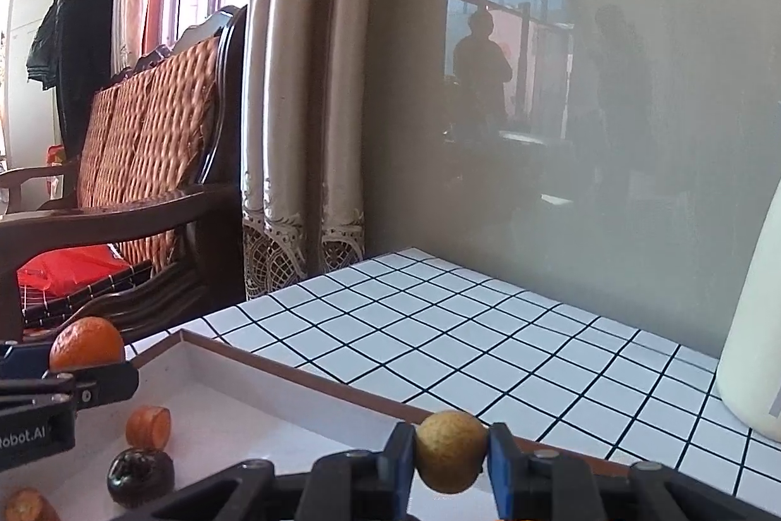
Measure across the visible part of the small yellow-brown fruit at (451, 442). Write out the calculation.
True size ≈ 2.5 cm
Edge pixels: (451, 410), (451, 494)
Size in pixels = 494 − 410 = 84 px
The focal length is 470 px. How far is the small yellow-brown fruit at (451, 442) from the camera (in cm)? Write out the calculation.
Depth = focal length × true size ÷ size in pixels = 470 × 2.5 ÷ 84 = 14.0 cm
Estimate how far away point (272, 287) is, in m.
0.68
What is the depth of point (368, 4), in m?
0.54
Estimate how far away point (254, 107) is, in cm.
58.7
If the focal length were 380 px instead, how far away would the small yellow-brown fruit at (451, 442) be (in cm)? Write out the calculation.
Depth = focal length × true size ÷ size in pixels = 380 × 2.5 ÷ 84 = 11.3 cm
